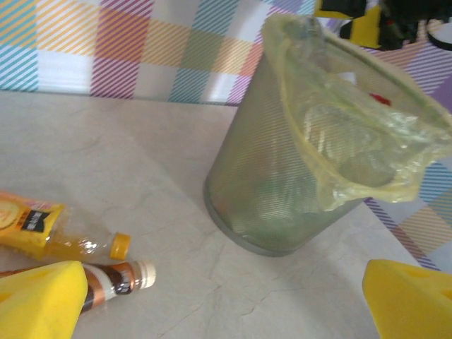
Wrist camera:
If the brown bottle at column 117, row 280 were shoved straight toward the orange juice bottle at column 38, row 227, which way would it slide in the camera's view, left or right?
left

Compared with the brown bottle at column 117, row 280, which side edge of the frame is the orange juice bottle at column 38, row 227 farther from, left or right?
right

